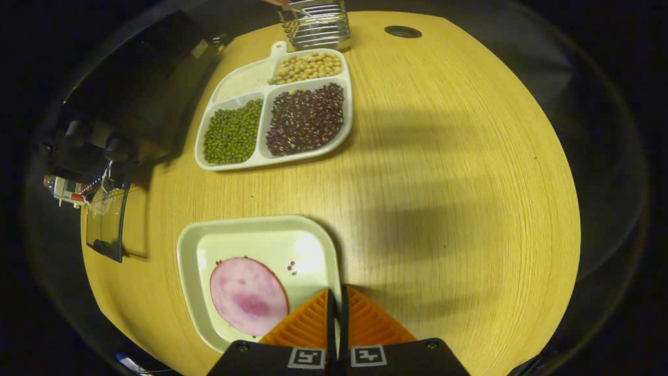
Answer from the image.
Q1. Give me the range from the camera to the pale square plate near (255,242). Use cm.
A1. 14.6

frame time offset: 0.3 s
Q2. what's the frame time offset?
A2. 0.3 s

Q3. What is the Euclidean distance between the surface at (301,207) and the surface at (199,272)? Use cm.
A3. 12.3

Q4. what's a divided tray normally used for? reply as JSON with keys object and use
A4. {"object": "divided tray", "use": "holding different foods or small items in separate compartments"}

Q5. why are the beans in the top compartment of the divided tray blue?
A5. They're not blue, the ones in that compartment are pale yellow-beige.

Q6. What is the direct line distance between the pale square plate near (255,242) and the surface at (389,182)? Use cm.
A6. 11.3

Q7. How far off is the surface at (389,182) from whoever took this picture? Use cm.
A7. 14.5

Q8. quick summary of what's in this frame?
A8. A wide-angle gripper view of a wooden table with a divided tray of green, dark red and beige beans, a pale tray holding a round pink slice, and orange gripper fingers at the bottom edge.

